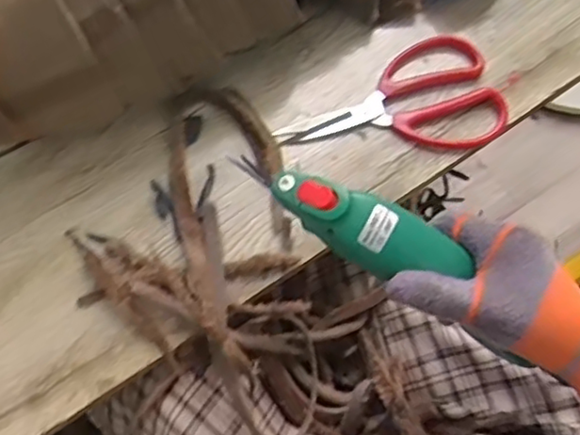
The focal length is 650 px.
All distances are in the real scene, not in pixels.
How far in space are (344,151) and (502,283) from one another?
8.22 inches

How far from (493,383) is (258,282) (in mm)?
201

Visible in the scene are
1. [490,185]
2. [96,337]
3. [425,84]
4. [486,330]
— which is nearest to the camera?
[486,330]

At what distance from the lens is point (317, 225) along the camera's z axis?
388 mm

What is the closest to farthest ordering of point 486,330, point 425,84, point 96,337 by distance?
point 486,330
point 96,337
point 425,84

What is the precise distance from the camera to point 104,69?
1.509 ft

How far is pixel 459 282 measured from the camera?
375mm

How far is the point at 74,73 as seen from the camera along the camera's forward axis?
0.453 metres

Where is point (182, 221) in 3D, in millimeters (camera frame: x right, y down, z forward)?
(-85, 3, 509)

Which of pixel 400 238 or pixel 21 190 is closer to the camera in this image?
pixel 400 238

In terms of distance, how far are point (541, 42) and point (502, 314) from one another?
0.320m

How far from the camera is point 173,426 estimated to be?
47.3 cm

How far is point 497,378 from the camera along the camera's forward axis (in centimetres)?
51.0

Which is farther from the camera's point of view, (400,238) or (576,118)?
(576,118)

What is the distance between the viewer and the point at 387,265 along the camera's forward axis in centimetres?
38.3

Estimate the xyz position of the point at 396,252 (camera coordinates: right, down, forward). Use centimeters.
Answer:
(6.2, 2.1, 38.2)

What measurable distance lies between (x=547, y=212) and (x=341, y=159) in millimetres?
808

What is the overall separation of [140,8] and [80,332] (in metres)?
0.240

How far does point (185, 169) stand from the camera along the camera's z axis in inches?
20.87

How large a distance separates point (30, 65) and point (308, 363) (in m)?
0.309

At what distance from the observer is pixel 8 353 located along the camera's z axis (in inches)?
18.86

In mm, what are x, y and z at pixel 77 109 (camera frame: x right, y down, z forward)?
(-154, -78, 470)

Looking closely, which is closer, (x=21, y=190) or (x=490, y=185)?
(x=21, y=190)
